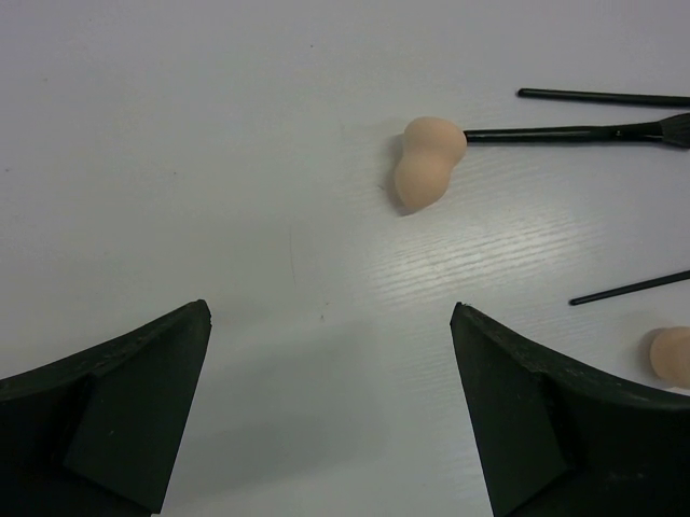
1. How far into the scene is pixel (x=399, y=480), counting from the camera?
26.2 centimetres
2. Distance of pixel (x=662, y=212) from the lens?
28.9 centimetres
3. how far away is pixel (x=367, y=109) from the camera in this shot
28.5 centimetres
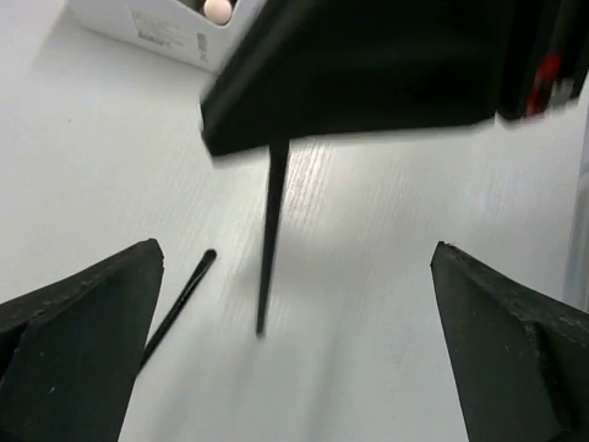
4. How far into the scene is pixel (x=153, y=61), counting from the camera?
41.9 centimetres
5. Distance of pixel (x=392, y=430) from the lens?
36.5 centimetres
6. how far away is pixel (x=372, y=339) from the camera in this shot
38.0 centimetres
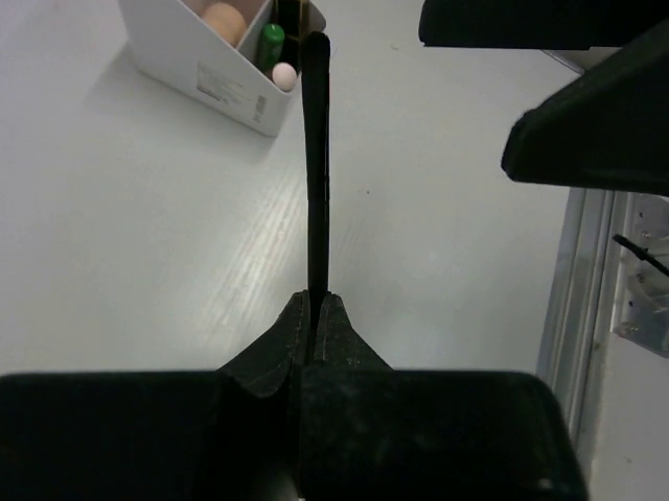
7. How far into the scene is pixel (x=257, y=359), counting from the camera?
8.6 centimetres
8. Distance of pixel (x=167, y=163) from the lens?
35.7 centimetres
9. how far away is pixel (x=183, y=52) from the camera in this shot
32.1 centimetres
